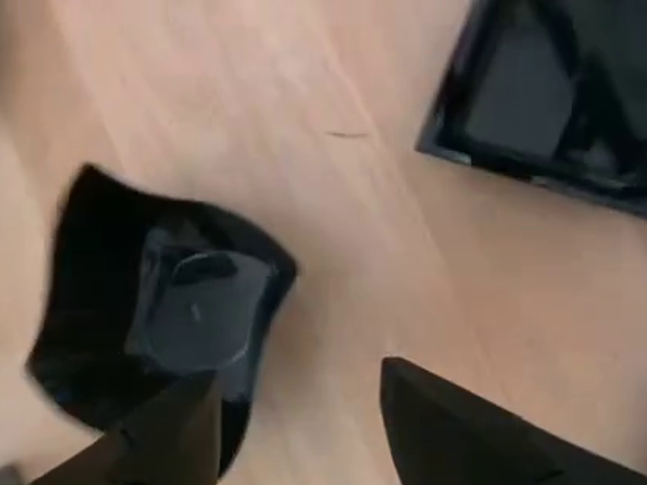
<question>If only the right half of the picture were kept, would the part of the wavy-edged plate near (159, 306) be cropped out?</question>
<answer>Yes.</answer>
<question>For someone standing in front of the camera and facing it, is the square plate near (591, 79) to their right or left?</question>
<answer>Left.</answer>
